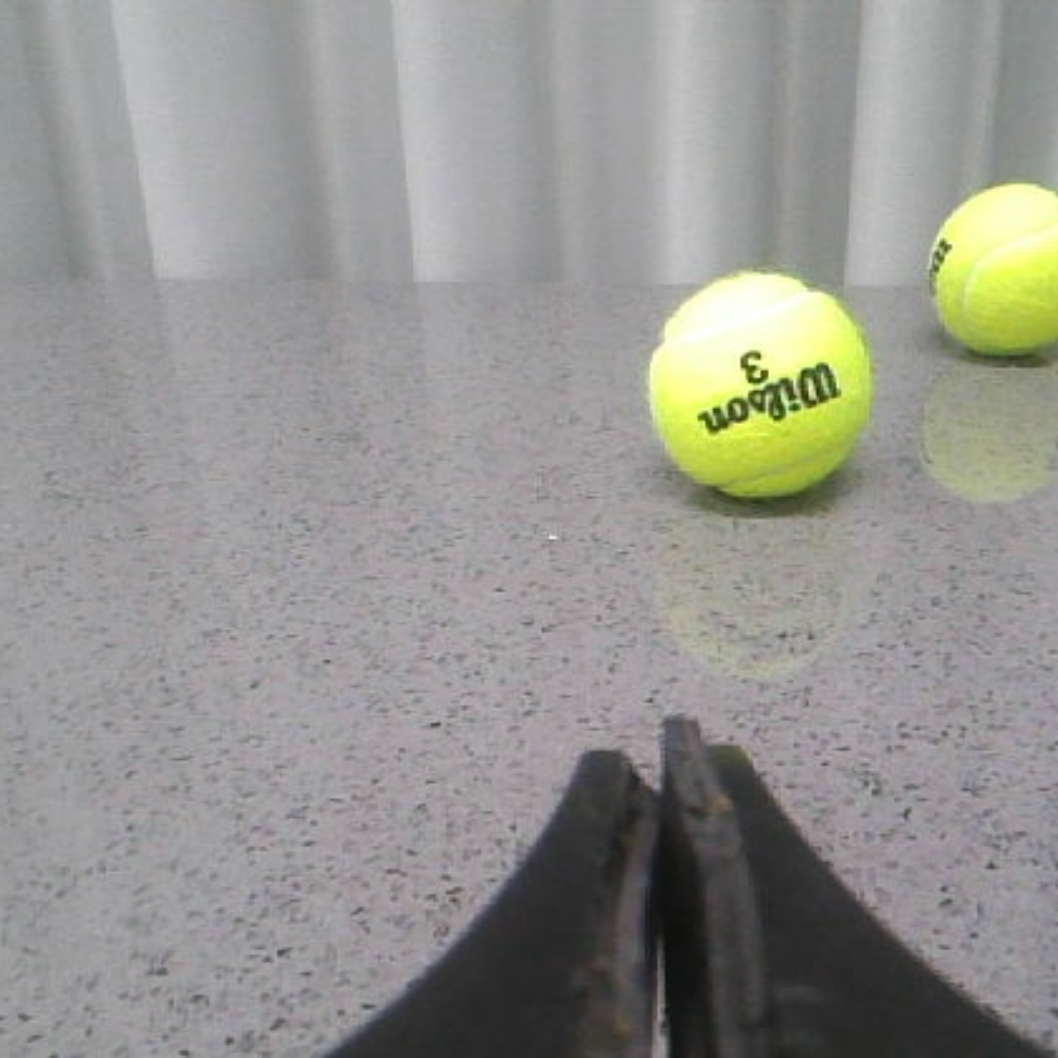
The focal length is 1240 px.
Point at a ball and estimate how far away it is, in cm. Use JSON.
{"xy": [762, 364], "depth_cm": 34.6}
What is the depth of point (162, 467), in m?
0.416
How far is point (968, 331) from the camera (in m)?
0.494
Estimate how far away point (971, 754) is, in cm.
25.8
